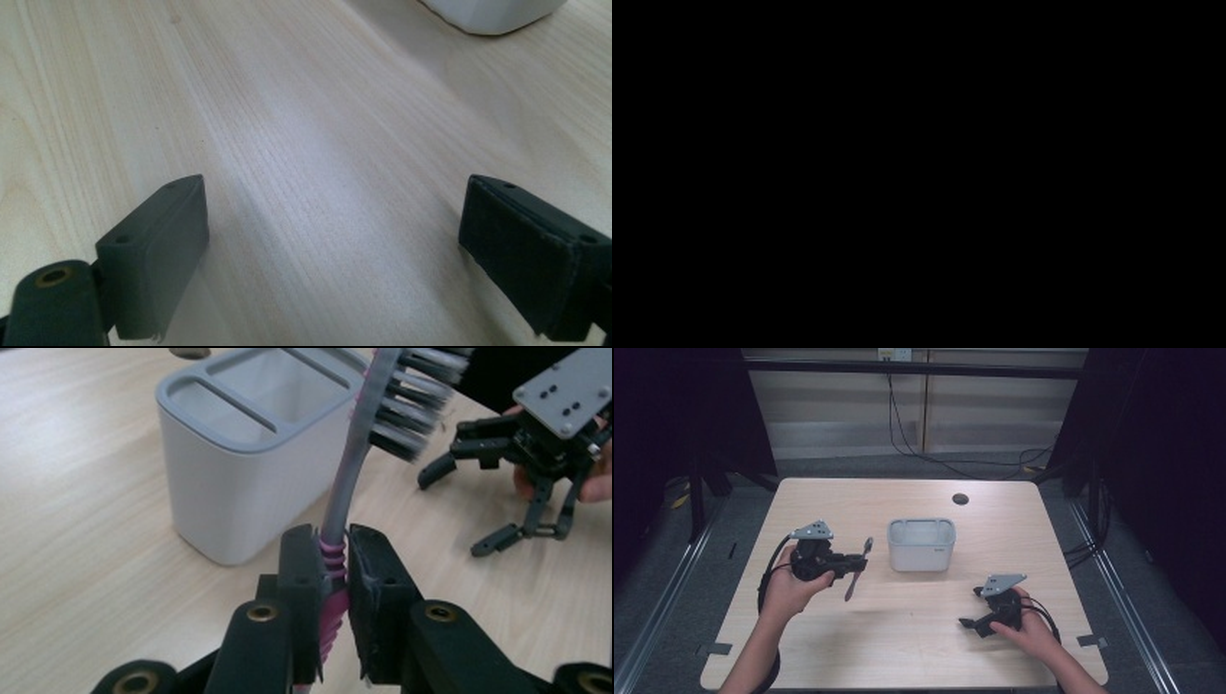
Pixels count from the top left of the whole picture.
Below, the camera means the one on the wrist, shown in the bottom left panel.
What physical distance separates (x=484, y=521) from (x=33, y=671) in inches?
14.78

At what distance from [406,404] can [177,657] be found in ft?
0.64

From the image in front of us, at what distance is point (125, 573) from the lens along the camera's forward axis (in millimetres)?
241

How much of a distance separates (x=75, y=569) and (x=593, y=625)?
15.89 inches

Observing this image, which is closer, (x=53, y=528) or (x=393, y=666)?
(x=393, y=666)

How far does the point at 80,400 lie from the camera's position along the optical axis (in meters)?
0.34

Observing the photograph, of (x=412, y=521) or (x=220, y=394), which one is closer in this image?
(x=220, y=394)

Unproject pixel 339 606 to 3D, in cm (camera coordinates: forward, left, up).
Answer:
(9.9, -0.9, -2.3)

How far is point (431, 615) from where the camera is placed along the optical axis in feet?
0.23

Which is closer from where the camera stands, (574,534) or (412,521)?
(412,521)

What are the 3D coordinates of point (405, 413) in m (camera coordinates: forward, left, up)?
(0.084, -0.022, 0.024)

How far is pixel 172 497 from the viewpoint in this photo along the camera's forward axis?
0.24m

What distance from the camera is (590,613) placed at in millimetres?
317

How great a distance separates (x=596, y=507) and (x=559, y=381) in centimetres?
22.8

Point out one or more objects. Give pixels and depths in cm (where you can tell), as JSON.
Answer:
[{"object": "toothbrush", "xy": [349, 488]}, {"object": "white holder", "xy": [231, 456], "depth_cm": 17.9}]

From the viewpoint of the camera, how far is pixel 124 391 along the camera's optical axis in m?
0.36

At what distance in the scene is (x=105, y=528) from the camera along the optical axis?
0.26 meters

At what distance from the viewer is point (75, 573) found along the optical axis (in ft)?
0.76
